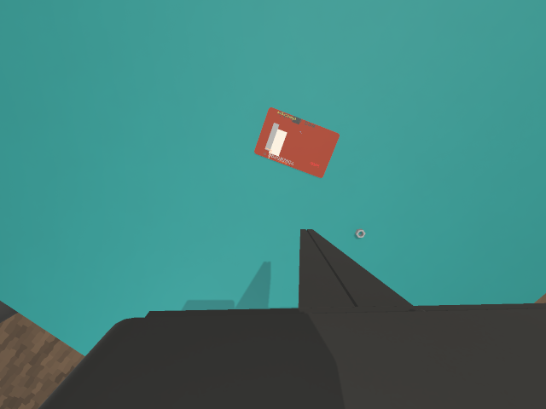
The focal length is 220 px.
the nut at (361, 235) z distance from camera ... 26.9 centimetres.
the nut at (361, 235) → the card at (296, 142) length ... 13.7 centimetres.
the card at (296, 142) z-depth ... 25.1 centimetres.
